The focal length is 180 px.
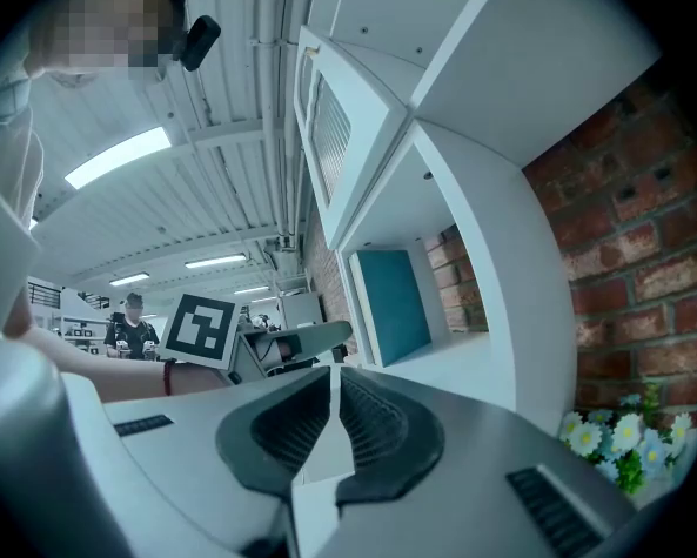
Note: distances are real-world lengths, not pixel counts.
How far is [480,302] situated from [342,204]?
0.393 m

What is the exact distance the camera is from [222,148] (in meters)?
1.314

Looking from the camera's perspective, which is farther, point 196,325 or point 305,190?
point 305,190

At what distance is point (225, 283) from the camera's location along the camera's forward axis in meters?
3.432

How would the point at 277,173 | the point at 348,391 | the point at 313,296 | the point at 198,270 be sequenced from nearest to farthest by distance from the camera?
the point at 348,391, the point at 277,173, the point at 313,296, the point at 198,270

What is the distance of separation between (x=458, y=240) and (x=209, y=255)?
3.701m

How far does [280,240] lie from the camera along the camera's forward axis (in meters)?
2.844

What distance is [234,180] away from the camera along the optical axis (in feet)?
5.772

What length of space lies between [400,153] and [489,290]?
0.449ft

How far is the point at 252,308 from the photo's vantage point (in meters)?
3.484

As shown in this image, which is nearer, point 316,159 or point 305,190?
point 316,159

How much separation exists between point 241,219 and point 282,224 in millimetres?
766

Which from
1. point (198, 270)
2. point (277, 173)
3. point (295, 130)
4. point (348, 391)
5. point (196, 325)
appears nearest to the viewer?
point (348, 391)

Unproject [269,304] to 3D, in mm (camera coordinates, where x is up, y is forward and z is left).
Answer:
(-559, 3619, 1702)

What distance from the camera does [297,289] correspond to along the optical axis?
3.108 m

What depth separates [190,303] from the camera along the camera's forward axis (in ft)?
0.401

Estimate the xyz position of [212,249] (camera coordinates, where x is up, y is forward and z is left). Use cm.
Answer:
(53.4, 264.1, 239.8)

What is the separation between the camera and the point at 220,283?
3390 mm

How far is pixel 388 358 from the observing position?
292mm

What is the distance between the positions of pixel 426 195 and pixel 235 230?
3.132 metres

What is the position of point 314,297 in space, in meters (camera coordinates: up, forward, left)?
(-0.259, 2.405, 0.468)

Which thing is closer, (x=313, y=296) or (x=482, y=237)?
(x=482, y=237)

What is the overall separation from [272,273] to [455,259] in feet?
11.835
